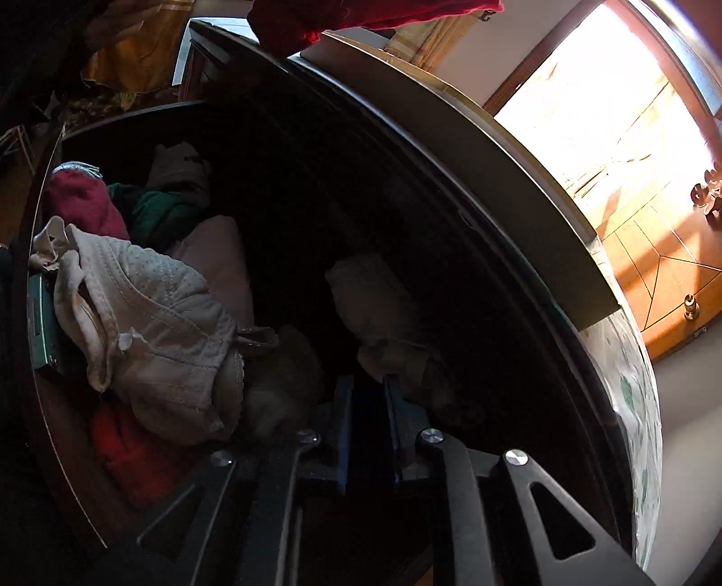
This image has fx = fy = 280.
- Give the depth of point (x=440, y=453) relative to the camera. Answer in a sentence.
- The camera sees point (x=440, y=453) at a depth of 6.6 centimeters.
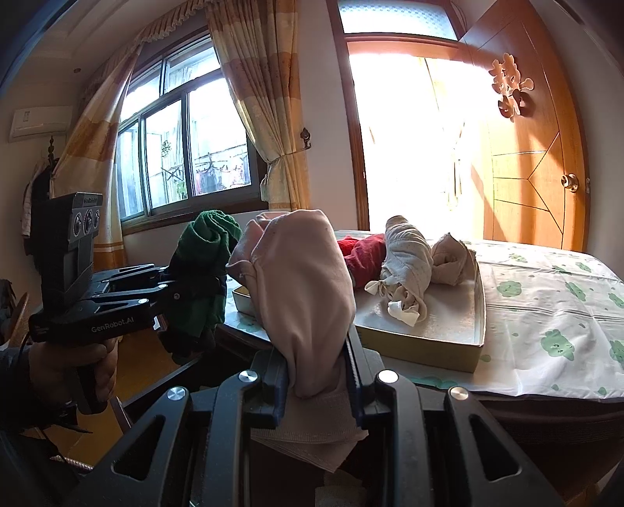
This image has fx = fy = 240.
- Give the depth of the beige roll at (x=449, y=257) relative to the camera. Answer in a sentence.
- The camera sees the beige roll at (x=449, y=257) at a depth of 31.2 centimeters.
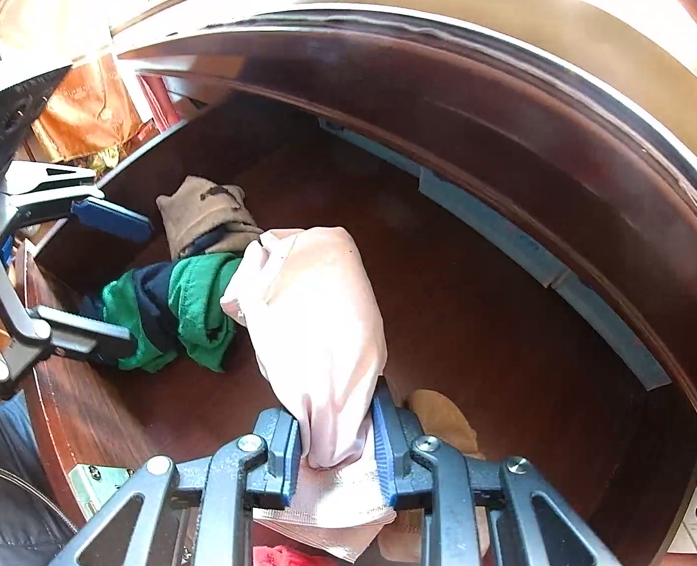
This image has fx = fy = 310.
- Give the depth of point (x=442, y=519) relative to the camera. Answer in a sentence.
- The camera sees point (x=442, y=519) at a depth of 4.5 centimeters.
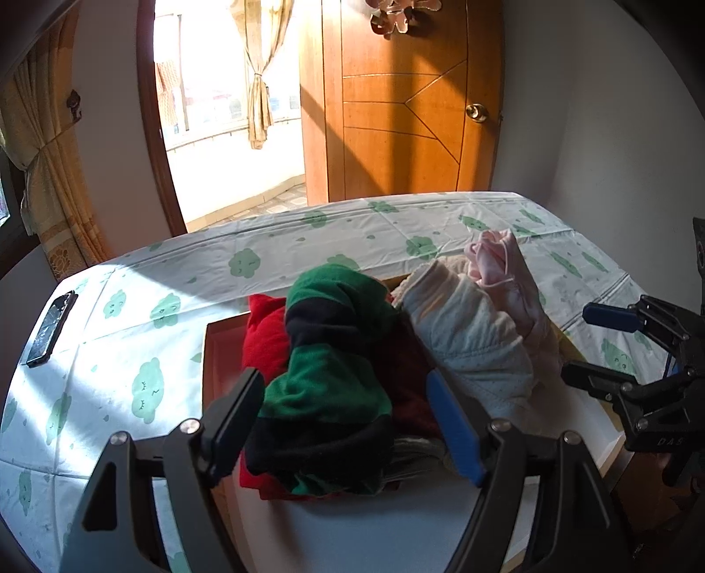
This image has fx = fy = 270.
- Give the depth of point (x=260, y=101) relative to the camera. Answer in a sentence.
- The camera sees point (x=260, y=101) at a depth of 200.0 centimeters.
